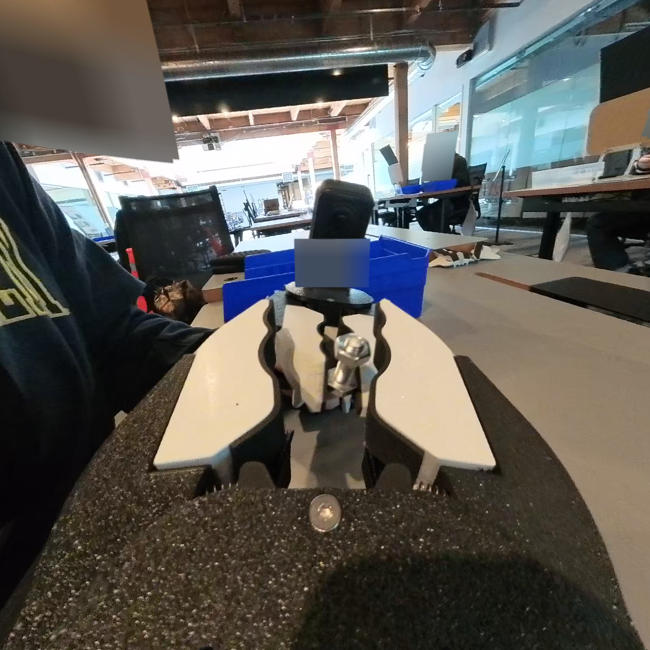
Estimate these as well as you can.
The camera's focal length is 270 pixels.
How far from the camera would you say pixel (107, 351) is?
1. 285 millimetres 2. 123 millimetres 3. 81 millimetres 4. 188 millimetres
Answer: 1.
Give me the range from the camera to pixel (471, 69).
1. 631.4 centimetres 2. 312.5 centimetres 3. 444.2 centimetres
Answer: 3.
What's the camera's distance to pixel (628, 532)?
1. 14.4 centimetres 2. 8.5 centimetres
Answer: 1.
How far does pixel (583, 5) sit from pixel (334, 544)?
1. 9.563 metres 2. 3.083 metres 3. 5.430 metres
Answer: 3.
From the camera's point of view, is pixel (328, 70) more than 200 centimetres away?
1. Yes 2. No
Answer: 1.
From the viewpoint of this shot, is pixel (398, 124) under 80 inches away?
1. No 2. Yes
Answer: 1.
